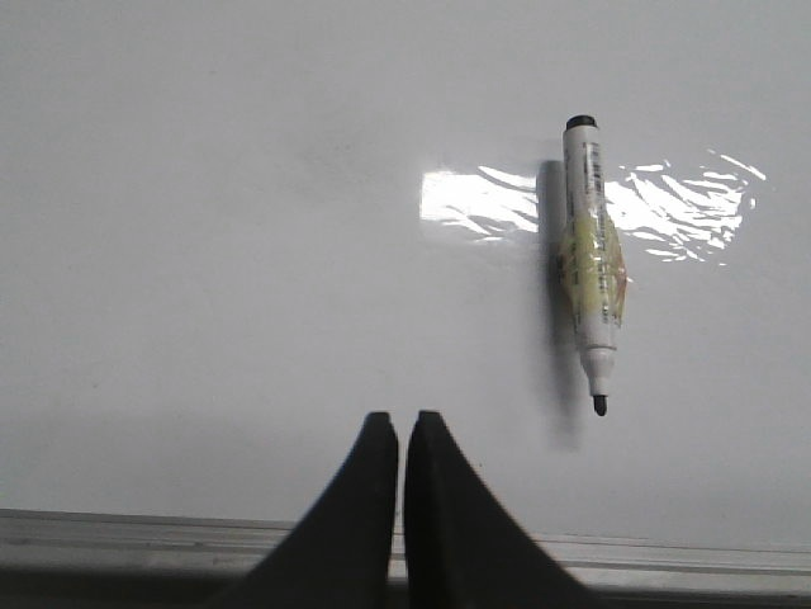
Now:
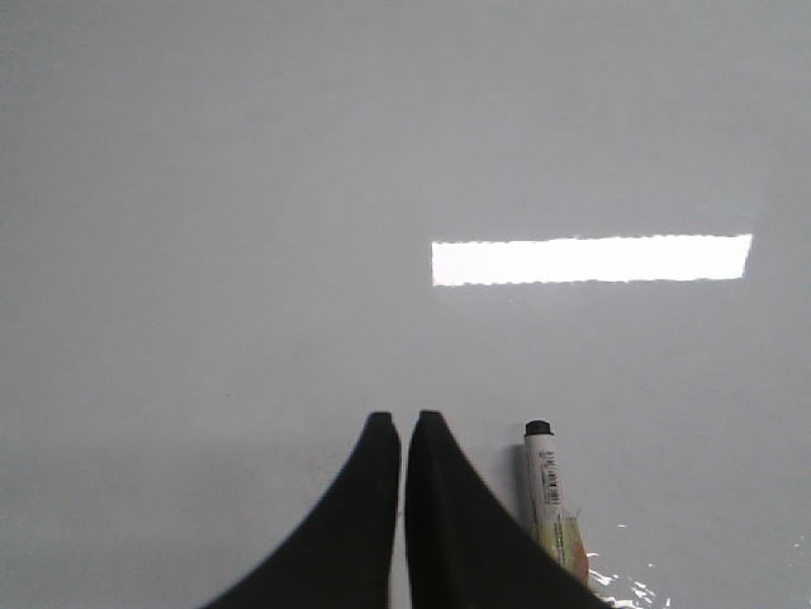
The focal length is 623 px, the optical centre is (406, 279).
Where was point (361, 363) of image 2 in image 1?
[377, 63]
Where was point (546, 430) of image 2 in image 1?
[591, 123]
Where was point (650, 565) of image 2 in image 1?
[694, 288]
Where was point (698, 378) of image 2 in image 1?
[758, 111]
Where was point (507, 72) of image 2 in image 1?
out of view
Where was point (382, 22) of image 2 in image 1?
out of view
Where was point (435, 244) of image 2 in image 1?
out of view
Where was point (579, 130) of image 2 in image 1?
out of view
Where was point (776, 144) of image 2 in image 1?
out of view
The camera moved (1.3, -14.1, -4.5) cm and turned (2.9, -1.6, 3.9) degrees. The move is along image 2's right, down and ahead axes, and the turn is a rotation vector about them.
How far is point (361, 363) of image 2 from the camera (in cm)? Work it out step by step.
Same point in image 1: (377, 63)
Lens distortion: small
Without the rotation = (377, 63) rotated by (-2.9, 1.6, -3.9) degrees = (381, 100)
Shift in y = 100 - 363 = -263 px
Pixels from centre = 100 - 279 = -179 px
Depth = (focal length * move down - pixels from centre * move ahead) / shift = (623 * (-14.1) - (-179) * (-4.5)) / (-263) = (-8784.3 - 805.5) / (-263) = -9589.8 / (-263) = 36.5 cm
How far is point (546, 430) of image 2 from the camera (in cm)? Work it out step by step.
Same point in image 1: (591, 123)
Lens distortion: small
Without the rotation = (591, 123) rotated by (-2.9, 1.6, -3.9) degrees = (598, 142)
Shift in y = 142 - 430 = -288 px
Pixels from centre = 142 - 279 = -137 px
Depth = (focal length * move down - pixels from centre * move ahead) / shift = (623 * (-14.1) - (-137) * (-4.5)) / (-288) = (-8784.3 - 616.5) / (-288) = -9400.8 / (-288) = 32.6 cm
